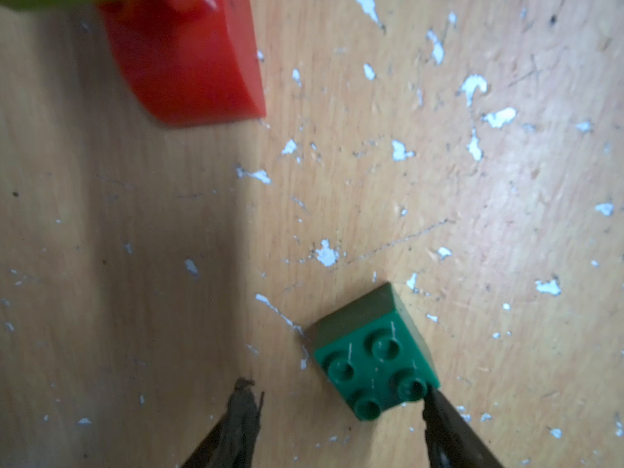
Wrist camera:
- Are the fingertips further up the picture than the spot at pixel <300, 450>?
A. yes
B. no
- A.
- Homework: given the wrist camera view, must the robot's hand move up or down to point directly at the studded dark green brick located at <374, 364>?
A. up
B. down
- A.
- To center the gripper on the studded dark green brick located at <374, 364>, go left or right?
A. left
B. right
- B.
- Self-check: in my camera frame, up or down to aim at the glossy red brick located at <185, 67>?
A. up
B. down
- A.
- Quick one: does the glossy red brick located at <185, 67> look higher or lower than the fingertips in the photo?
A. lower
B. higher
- B.
